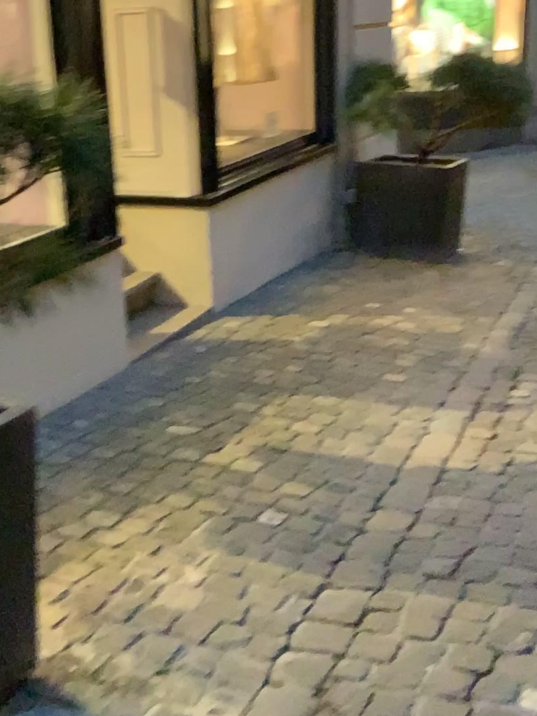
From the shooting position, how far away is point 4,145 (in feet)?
6.52

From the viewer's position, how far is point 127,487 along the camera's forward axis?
322cm

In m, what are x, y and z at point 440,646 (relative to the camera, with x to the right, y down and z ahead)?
(0.38, 0.64, 2.39)

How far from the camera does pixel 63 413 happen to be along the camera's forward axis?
12.2 ft

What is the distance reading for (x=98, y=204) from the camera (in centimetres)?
207

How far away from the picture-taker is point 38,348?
3.71 m

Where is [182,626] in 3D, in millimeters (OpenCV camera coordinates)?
(-202, 628, 2498)

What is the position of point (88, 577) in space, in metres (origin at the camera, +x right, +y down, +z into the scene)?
(-0.46, 0.55, 2.69)

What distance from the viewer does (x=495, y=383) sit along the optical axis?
418cm

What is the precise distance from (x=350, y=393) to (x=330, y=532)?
1.18 m

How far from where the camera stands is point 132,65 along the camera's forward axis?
489cm

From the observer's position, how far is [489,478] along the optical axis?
3312 mm

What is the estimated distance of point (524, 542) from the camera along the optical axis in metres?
2.87
